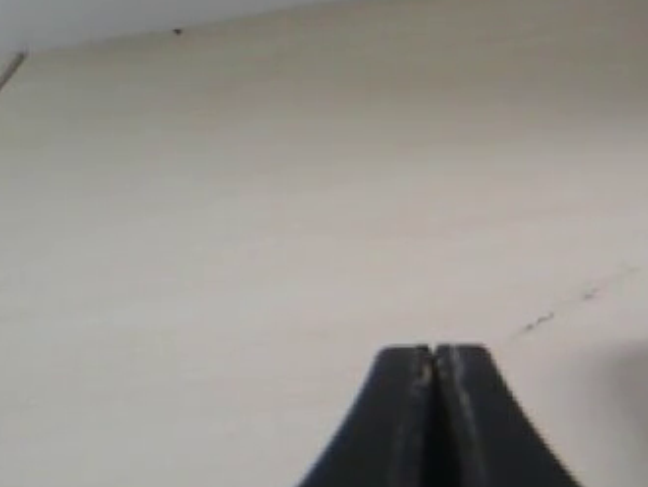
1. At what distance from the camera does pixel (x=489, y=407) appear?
About 9.9 centimeters from the camera.
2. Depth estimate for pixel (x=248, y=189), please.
About 49.9 centimeters from the camera.
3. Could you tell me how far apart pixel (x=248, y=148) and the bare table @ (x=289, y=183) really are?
5.0 centimeters or so.
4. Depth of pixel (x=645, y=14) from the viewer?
55.1 centimeters from the camera.
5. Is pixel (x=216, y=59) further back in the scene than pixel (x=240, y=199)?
yep
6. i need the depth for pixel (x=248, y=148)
53.2 centimeters from the camera.
